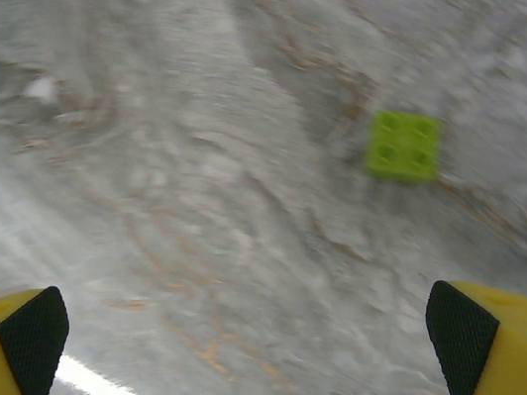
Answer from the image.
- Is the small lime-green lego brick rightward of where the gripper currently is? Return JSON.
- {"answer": true}
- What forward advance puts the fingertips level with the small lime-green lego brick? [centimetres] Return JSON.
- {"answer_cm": 10.8}
